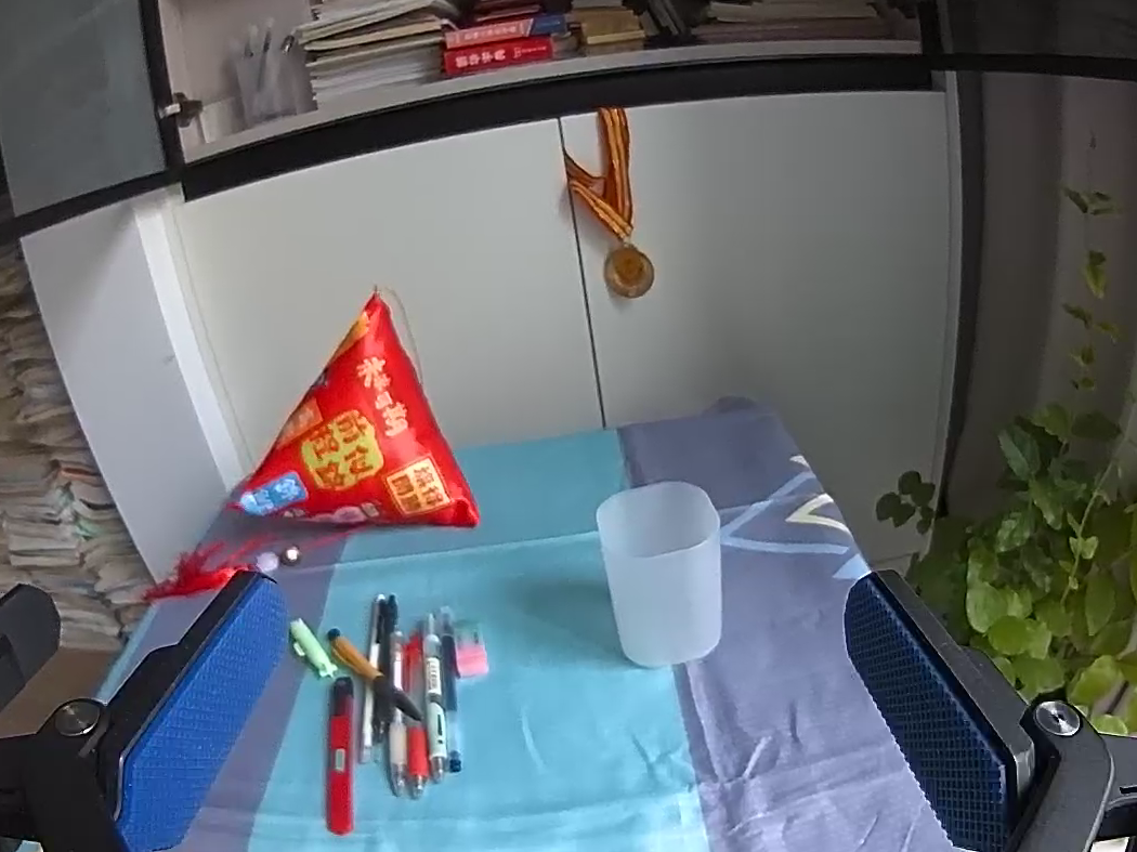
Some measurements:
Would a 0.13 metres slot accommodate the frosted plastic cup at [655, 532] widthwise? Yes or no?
yes

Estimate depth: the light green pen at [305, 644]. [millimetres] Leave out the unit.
424

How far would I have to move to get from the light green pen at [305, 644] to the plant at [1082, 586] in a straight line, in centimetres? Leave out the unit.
68.5

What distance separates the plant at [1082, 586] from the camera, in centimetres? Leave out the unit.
48.1

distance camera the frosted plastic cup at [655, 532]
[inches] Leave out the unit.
16.3

